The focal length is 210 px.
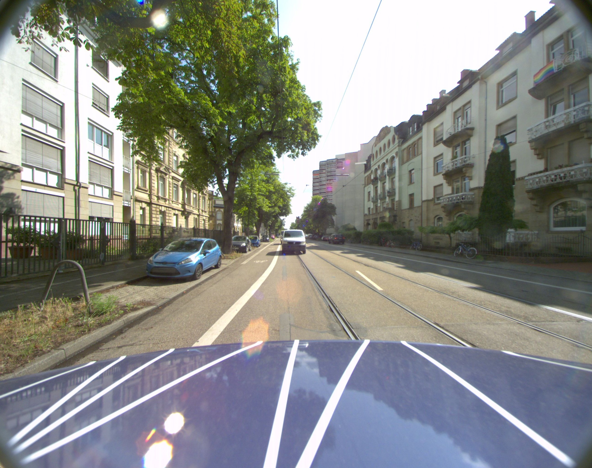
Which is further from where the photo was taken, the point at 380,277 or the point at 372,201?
the point at 372,201

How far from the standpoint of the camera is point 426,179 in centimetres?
2624

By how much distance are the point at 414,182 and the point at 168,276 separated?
31.6 metres

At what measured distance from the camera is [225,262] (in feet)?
40.1

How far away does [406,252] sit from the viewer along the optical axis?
58.9ft

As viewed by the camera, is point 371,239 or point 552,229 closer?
point 552,229

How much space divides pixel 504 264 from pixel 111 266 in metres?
19.9

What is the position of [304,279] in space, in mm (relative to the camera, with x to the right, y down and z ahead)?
(274, 1582, 7656)

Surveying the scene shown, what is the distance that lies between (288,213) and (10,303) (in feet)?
173

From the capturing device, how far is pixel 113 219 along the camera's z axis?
16926mm

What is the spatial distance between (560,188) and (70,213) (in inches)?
1209

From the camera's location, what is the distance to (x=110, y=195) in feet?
55.0

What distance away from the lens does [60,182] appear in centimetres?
1301

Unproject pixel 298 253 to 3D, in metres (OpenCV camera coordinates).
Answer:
(0.15, 1.45, 17.48)

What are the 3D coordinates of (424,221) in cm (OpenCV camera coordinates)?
(1627, -185, 2645)

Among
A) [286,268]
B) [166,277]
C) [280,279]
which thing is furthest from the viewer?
[286,268]

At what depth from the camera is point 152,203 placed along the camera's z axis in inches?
855

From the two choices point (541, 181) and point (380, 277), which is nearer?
point (380, 277)

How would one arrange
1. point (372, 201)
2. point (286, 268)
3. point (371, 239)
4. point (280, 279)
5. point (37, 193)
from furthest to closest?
point (372, 201)
point (371, 239)
point (37, 193)
point (286, 268)
point (280, 279)

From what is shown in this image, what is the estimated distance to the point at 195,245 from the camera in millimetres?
8379

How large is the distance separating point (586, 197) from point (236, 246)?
22.3 meters

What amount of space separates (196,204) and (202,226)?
3.89 m

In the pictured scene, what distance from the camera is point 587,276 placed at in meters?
8.23
